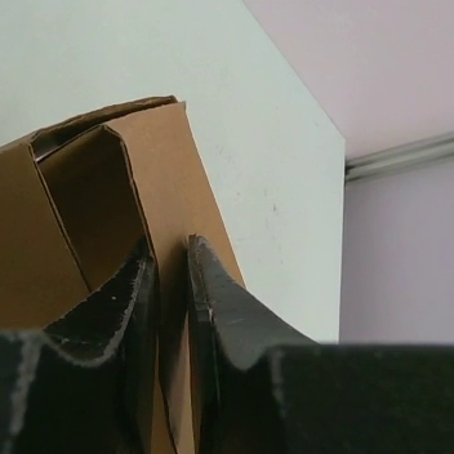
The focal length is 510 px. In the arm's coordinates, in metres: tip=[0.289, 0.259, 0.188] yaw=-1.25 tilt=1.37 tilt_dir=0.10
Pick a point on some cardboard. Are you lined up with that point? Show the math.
Cardboard: pixel (12, 235)
Where the gripper would land, going straight down: (170, 247)
Offset right in the image ≈ -0.031 m
Offset up in the image ≈ 0.005 m
Image right, in the arm's axes = (cos(yaw), sin(yaw)) = (cos(-1.25), sin(-1.25)) = (0.315, -0.949)
Image up, in the arm's axes = (-sin(yaw), cos(yaw)) = (0.949, 0.315)
Move = offset right × image right + offset up × image up = -0.031 × (0.315, -0.949) + 0.005 × (0.949, 0.315) = (-0.005, 0.031) m
Goal = tip + move = (0.289, 0.259) + (-0.005, 0.031) = (0.284, 0.290) m
Length of the move = √((-0.005)² + 0.031²) = 0.031 m
Lined up (within 0.02 m)? 0.031 ≥ 0.02, so no
